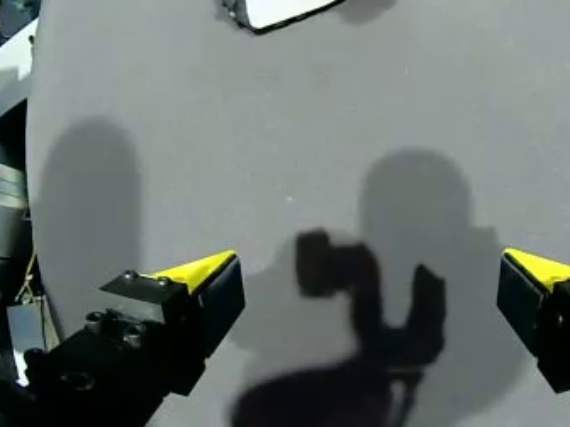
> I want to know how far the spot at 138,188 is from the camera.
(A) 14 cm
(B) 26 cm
(B)
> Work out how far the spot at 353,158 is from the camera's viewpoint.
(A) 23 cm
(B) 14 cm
(A)
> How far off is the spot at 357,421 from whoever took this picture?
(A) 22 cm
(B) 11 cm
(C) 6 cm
(A)
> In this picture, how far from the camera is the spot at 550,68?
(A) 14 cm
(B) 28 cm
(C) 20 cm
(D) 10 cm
(C)
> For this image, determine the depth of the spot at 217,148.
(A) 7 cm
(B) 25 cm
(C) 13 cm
(B)
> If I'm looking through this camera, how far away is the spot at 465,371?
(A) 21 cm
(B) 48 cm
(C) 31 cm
(A)
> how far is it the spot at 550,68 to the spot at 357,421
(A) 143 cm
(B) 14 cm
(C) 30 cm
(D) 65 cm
(C)
